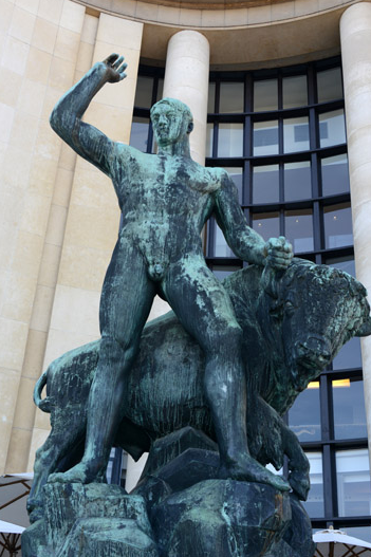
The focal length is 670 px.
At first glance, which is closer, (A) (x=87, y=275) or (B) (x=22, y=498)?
(B) (x=22, y=498)

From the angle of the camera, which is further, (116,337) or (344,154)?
(344,154)

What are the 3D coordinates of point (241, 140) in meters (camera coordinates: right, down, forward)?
(2.08, -5.13, 24.95)

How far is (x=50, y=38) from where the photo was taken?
20166mm

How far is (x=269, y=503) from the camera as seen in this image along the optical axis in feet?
11.5

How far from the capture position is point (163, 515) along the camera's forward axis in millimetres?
3586

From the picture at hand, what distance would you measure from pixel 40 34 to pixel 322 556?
16033 millimetres

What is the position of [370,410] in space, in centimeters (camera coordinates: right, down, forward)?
(427, 305, 1546)

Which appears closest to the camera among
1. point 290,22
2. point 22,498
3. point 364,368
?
point 22,498

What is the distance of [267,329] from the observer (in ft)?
14.0

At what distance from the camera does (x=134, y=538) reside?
341cm

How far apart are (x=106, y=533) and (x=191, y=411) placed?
102 centimetres

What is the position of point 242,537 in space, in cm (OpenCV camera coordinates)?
(29, 131, 338)

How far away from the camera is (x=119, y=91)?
20.5 metres

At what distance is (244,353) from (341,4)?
66.2ft

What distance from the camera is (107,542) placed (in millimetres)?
3331

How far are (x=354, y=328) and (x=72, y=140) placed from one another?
7.78 ft

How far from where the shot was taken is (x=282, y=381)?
4.28 meters

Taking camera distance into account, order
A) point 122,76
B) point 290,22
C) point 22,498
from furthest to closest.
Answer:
1. point 290,22
2. point 22,498
3. point 122,76

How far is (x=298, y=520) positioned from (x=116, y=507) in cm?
114

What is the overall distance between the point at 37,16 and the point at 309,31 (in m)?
9.02

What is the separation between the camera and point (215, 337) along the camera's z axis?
160 inches

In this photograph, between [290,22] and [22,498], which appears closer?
[22,498]
